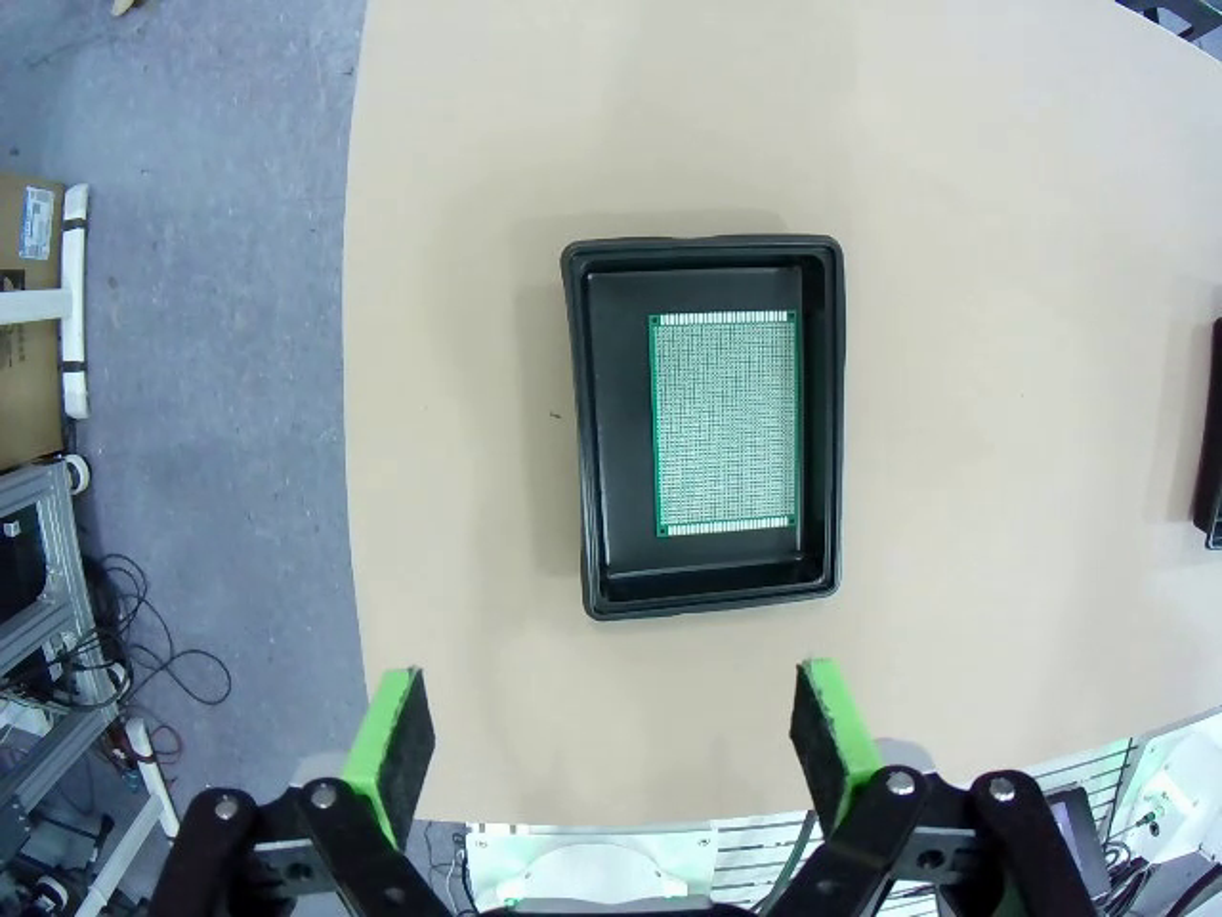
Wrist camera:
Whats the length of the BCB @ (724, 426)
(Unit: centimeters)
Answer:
Maybe 11.9 cm.
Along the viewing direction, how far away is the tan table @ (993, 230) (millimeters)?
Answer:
349 mm, roughly.
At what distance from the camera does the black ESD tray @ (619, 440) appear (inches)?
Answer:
The black ESD tray @ (619, 440) sits about 14.1 in away.
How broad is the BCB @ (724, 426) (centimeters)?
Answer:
7.9 cm, roughly.
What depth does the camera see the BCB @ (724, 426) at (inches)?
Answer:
It's roughly 14.2 in from the lens.
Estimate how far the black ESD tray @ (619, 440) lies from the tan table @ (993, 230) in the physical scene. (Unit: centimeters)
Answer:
roughly 25.6 cm
